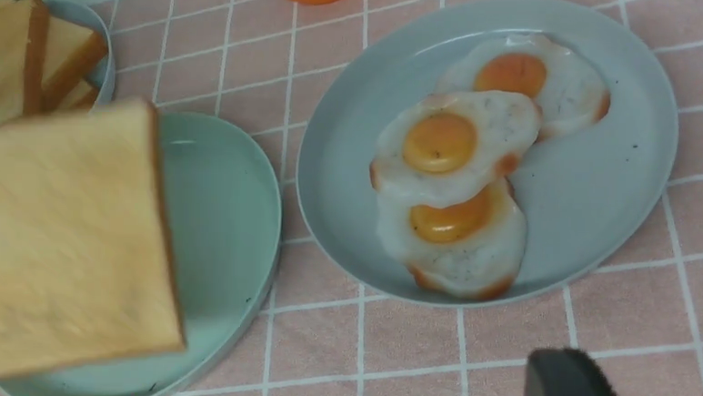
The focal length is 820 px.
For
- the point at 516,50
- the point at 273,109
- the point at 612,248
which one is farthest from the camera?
the point at 273,109

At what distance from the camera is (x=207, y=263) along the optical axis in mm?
442

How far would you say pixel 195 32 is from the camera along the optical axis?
1.830 ft

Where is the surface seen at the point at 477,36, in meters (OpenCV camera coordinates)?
(0.070, -0.090, 0.465)

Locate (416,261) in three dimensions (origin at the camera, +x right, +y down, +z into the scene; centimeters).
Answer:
(3.1, 3.1, 39.8)

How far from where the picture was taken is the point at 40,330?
0.37m

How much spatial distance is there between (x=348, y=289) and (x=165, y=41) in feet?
0.82

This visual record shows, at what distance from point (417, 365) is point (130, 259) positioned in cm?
13.8

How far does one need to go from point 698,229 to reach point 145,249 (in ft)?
0.80

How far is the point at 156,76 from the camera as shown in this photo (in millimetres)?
545

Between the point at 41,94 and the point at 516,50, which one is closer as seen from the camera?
the point at 516,50

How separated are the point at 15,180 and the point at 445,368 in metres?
0.21

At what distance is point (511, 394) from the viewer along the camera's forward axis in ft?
1.16

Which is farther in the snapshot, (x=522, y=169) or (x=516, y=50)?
(x=516, y=50)

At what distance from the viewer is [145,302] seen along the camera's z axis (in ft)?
1.19

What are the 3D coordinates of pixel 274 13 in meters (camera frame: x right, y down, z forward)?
(-0.051, -0.121, 0.542)

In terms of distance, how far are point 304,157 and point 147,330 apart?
0.13 m

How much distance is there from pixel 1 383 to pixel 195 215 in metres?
0.13

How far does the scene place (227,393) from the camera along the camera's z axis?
39.8 centimetres

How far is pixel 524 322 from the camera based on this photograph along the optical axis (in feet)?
1.22

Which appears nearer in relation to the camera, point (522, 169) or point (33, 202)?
point (33, 202)

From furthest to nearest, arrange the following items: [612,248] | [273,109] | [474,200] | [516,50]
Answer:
[273,109]
[516,50]
[474,200]
[612,248]

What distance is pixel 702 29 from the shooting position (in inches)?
16.85
